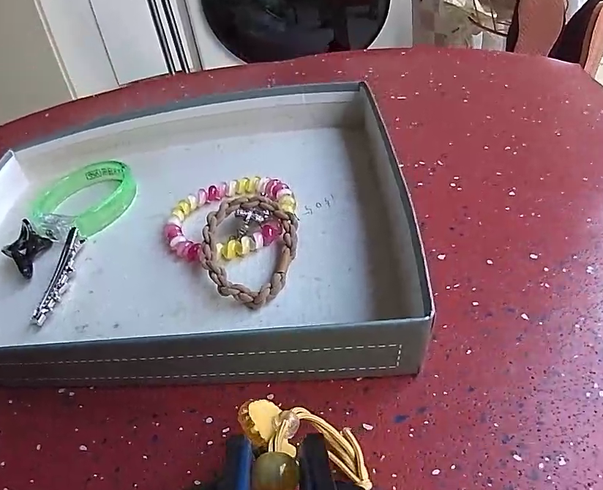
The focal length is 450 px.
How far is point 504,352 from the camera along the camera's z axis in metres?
0.177

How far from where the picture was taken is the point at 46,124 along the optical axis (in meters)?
0.443

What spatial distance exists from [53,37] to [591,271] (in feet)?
3.596

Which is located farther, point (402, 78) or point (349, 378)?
point (402, 78)

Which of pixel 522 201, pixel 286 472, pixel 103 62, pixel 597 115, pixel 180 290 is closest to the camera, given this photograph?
pixel 286 472

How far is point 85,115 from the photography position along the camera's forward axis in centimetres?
43.0

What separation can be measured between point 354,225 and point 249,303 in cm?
7.3

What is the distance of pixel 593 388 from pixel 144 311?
0.211 meters

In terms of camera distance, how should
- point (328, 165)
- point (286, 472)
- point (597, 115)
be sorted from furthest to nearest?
point (597, 115)
point (328, 165)
point (286, 472)

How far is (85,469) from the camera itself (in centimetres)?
15.3

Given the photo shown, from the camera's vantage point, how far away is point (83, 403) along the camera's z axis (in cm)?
17.7

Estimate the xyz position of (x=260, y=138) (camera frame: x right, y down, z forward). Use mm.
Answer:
(-28, -78, 319)

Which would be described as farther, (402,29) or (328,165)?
(402,29)

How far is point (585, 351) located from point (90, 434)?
22.4 cm

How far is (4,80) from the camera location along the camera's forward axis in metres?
0.888

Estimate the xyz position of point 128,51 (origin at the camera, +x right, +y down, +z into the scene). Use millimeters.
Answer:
(-490, -597, 1185)

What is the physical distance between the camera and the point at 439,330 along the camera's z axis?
18.8 cm

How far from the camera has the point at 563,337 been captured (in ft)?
0.586

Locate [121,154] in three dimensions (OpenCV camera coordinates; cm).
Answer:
(-13.8, -7.5, 33.1)

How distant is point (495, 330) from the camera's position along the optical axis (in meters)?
0.185

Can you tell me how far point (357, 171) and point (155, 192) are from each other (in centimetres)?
12.9

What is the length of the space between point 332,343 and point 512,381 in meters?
0.080
